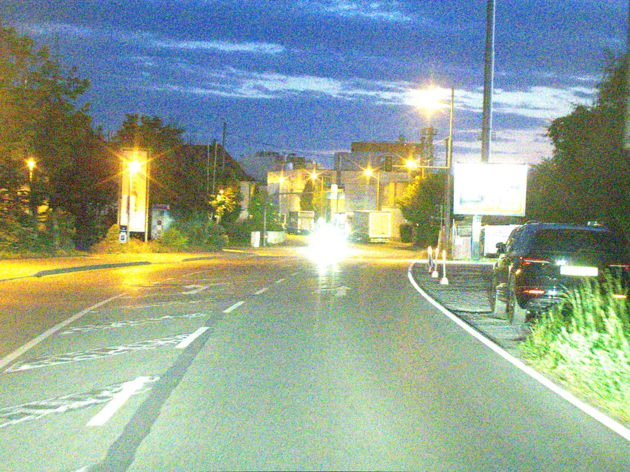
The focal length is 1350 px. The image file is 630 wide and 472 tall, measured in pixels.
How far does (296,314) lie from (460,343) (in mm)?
5384

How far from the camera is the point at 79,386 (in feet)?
39.6

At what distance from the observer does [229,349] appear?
52.2 feet

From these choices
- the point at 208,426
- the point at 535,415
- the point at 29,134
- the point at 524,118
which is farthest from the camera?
the point at 29,134

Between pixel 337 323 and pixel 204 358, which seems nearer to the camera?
pixel 204 358

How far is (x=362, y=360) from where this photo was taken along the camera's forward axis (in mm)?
14839

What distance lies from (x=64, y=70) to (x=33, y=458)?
40.5 meters

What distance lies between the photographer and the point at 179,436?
9370 millimetres

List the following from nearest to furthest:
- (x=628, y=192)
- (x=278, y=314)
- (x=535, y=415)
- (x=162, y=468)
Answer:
(x=162, y=468)
(x=535, y=415)
(x=278, y=314)
(x=628, y=192)

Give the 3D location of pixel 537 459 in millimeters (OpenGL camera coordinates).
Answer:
(1450, -1452, -8825)

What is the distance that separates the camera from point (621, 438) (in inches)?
381

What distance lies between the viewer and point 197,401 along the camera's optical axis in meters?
11.1

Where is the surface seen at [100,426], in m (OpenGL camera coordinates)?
(-1.56, -1.38, -9.82)

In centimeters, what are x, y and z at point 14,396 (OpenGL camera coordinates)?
(-253, -134, -1131)

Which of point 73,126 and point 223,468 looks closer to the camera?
point 223,468

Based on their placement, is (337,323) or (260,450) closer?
(260,450)

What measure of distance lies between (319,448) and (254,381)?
12.9ft

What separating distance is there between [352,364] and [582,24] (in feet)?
14.2

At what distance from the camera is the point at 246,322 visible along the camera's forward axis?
20.0 meters

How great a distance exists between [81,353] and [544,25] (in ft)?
20.4

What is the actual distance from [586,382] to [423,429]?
2.84 m

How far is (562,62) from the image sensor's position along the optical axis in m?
14.4

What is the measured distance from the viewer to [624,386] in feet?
35.8
